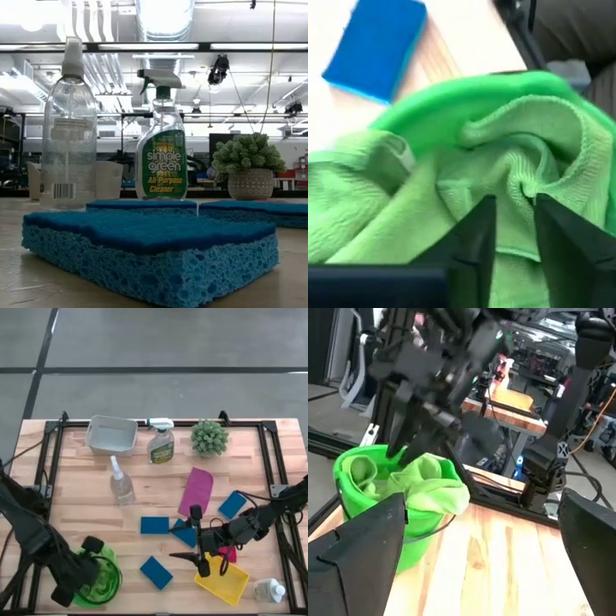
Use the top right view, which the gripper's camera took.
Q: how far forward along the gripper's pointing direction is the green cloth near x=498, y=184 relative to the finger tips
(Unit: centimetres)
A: 4.4 cm
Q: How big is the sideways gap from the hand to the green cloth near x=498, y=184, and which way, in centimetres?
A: 0.7 cm left
